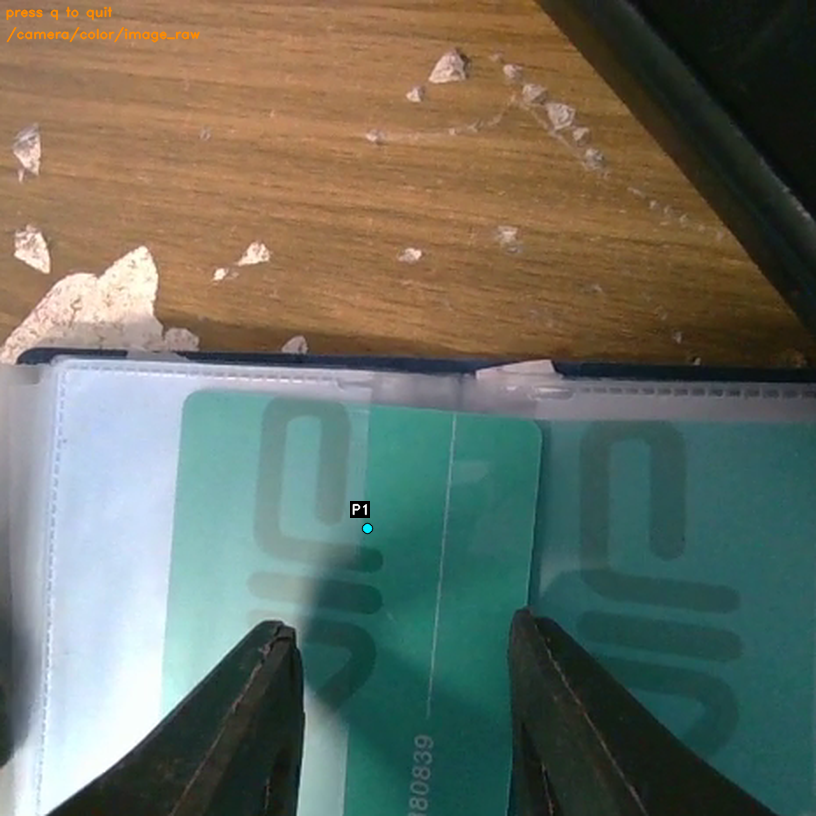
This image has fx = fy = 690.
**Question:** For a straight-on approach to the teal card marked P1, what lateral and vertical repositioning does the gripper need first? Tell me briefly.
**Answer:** 0.2 inches left and 0.6 inches up.

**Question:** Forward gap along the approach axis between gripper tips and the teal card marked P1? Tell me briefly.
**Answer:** Estimated 0.4 inches.

